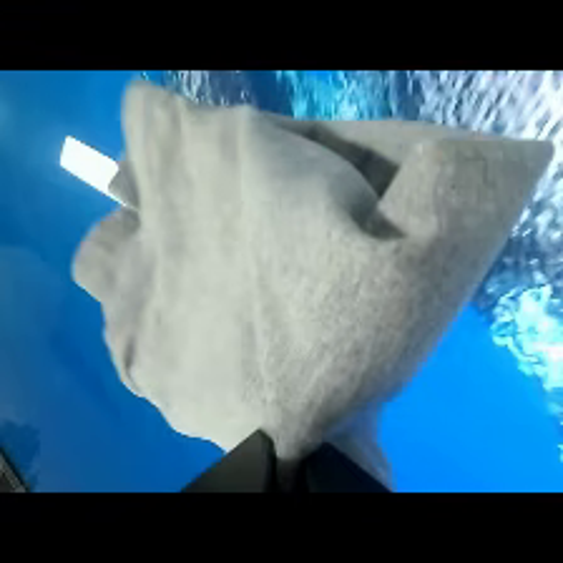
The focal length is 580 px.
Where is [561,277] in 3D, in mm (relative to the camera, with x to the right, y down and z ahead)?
(132, -15, 241)

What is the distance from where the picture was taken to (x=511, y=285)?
0.260 metres

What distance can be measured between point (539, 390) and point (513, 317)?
3.4cm

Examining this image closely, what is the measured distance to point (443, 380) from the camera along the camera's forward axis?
0.958ft

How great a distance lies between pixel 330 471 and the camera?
0.413 ft

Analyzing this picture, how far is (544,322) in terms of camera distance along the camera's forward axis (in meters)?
0.252

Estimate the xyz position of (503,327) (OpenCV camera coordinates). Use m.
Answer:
(0.120, 0.007, 0.266)

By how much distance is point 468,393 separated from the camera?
0.931ft

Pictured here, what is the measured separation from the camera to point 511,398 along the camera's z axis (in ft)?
0.884

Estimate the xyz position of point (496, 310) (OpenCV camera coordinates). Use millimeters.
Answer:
(117, -1, 267)

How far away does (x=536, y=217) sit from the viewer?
9.63 inches

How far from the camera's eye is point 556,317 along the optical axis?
0.816 feet

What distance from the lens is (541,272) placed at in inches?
9.77
